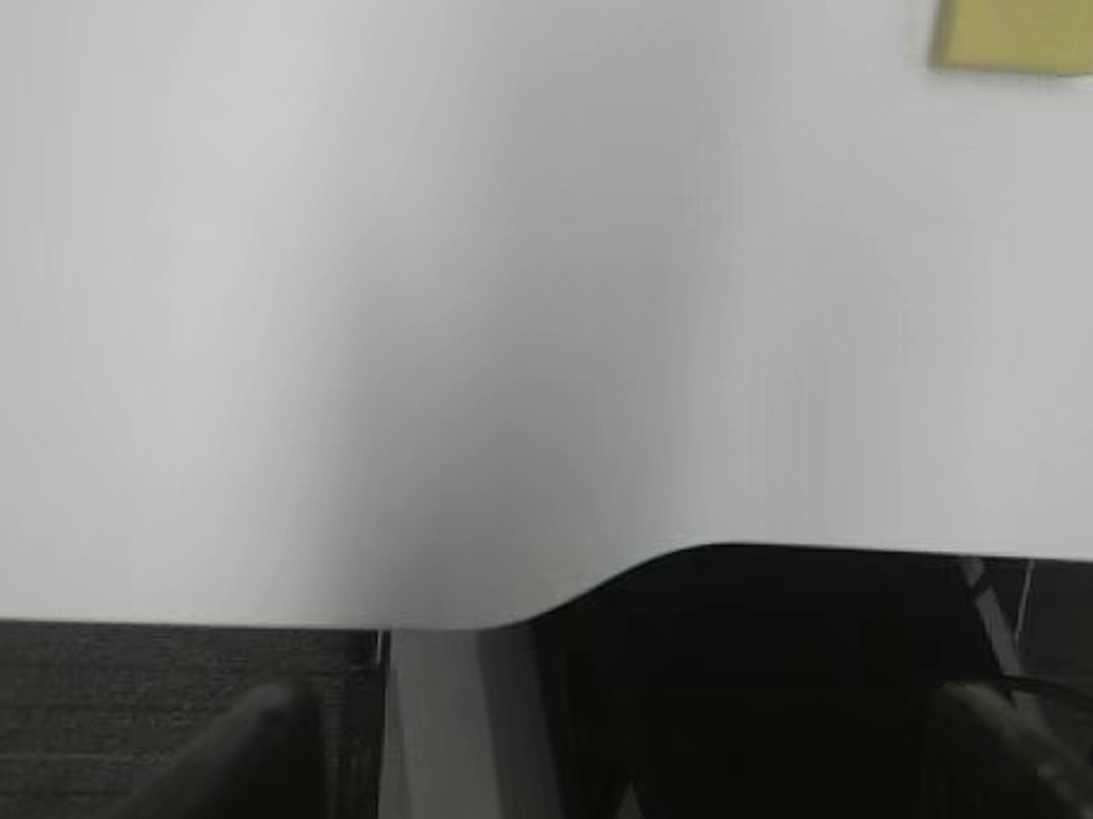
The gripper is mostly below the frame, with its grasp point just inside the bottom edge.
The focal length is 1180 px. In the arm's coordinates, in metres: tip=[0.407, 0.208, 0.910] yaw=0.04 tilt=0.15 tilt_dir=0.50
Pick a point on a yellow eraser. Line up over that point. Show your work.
Yellow eraser: pixel (1031, 15)
Where the gripper would land: (524, 431)
Error right in the image ≈ 0.096 m
Error up in the image ≈ 0.083 m
Image right, in the arm's axes = (cos(yaw), sin(yaw)) = (cos(0.04), sin(0.04)) = (0.999, 0.040)
Image up, in the arm's axes = (-sin(yaw), cos(yaw)) = (-0.040, 0.999)
Move = error right × image right + error up × image up = 0.096 × (0.999, 0.040) + 0.083 × (-0.040, 0.999) = (0.093, 0.087) m
Goal = tip + move = (0.407, 0.208) + (0.093, 0.087) = (0.500, 0.295) m
Distance to move = √(0.093² + 0.087²) = 0.127 m
Lined up to begin with (within 0.02 m)? 0.127 ≥ 0.02, so no
